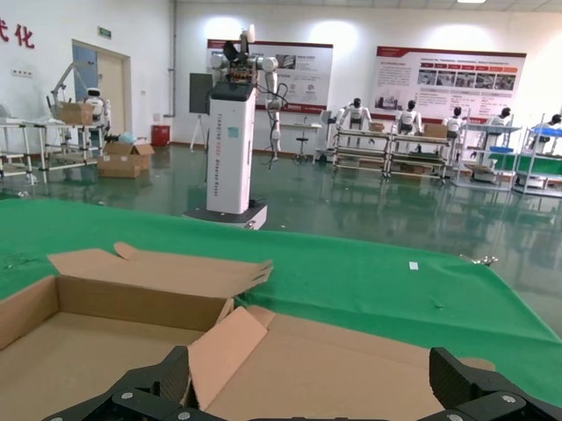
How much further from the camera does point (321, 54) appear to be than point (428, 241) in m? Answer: 3.01
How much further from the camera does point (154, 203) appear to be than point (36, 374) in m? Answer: 3.29
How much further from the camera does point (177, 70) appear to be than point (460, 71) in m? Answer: 0.92
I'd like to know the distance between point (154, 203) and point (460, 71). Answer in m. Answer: 5.44
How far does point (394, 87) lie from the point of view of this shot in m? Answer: 6.11
